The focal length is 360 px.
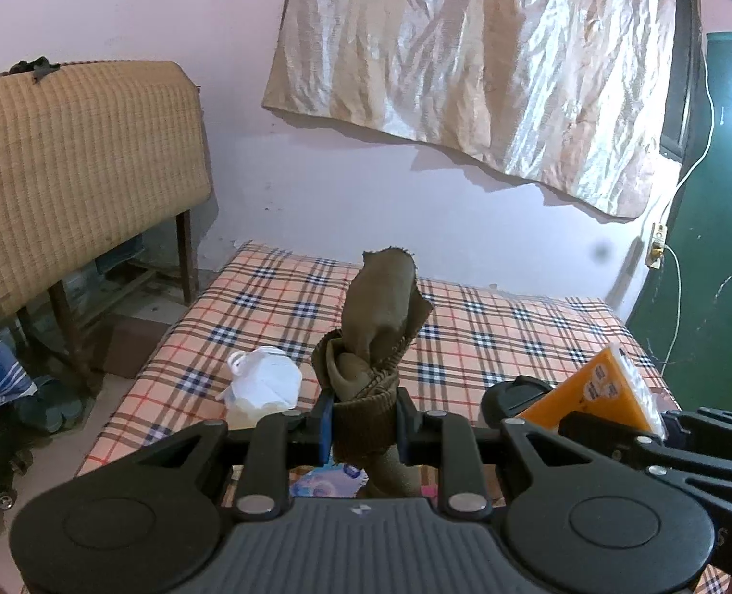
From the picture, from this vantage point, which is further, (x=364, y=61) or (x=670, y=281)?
(x=670, y=281)

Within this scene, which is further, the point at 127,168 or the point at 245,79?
the point at 245,79

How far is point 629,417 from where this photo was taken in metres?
0.12

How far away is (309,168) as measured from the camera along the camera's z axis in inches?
41.59

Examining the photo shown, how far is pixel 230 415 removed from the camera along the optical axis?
31.7 cm

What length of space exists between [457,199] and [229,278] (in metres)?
0.74

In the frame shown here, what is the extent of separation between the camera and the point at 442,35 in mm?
805

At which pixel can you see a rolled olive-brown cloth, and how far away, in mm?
(375, 333), 158 mm

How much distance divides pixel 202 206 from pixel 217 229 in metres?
0.10

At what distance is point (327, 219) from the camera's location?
113.4 centimetres

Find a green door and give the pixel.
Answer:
[711, 228]

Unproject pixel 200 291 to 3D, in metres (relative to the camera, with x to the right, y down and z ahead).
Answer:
(-0.611, -0.025, 1.236)

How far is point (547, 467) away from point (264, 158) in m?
1.16

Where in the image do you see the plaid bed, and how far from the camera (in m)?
[509, 324], 0.617 m

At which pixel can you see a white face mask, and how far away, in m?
[264,384], 0.362 m

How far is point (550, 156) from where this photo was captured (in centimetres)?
93.9

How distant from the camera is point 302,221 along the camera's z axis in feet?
3.75

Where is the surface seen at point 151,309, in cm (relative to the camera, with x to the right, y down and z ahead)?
(-77.6, 3.8, 114.0)

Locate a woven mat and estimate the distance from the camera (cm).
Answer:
[86, 165], 53.8 cm

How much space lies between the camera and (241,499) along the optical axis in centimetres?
5.8

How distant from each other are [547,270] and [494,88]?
0.62 metres

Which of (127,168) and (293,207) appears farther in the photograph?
(293,207)
